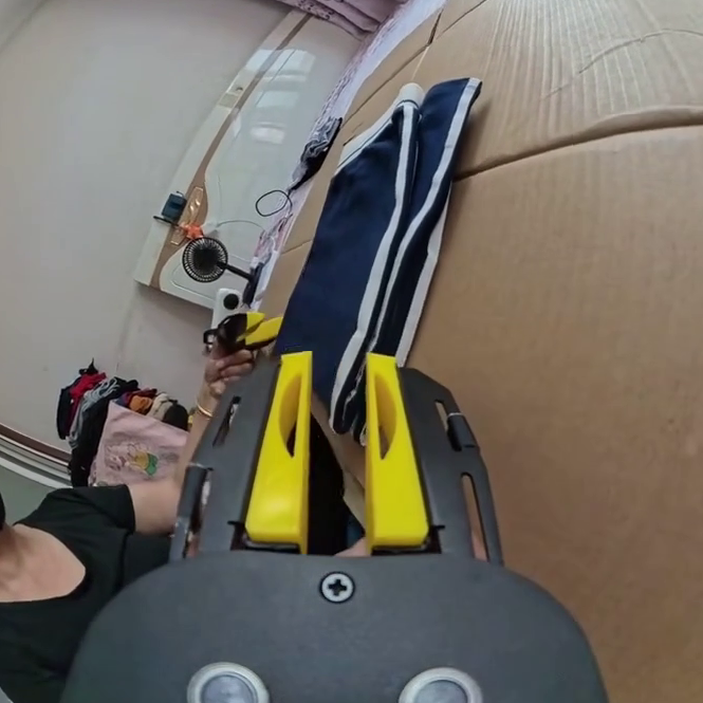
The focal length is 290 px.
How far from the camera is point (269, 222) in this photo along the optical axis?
1923 mm

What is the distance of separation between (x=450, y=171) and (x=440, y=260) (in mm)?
111

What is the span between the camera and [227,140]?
5.963 feet

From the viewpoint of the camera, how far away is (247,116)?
1824mm

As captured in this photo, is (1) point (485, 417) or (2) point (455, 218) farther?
(2) point (455, 218)

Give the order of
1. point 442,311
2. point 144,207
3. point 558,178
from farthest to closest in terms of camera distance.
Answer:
1. point 144,207
2. point 442,311
3. point 558,178

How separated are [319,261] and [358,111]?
0.973m

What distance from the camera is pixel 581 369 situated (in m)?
0.158

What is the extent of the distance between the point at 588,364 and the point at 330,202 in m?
0.617

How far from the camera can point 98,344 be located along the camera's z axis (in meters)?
1.868

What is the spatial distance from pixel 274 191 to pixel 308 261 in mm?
1656

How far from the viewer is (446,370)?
0.267 metres

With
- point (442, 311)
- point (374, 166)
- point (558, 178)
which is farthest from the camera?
point (374, 166)

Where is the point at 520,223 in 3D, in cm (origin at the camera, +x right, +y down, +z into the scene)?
(15.3, -11.5, 23.0)

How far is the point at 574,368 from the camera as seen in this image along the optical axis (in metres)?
0.163

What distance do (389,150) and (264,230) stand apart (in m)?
1.745

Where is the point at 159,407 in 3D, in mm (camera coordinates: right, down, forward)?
(-1420, 409, 1883)

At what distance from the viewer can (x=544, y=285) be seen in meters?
0.197

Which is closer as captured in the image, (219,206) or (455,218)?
(455,218)

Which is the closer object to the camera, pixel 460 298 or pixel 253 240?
pixel 460 298

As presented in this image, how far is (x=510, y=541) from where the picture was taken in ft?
0.528

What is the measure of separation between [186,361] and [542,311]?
8.156 feet

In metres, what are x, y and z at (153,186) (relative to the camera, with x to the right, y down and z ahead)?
(-1.518, -1.300, 1.784)
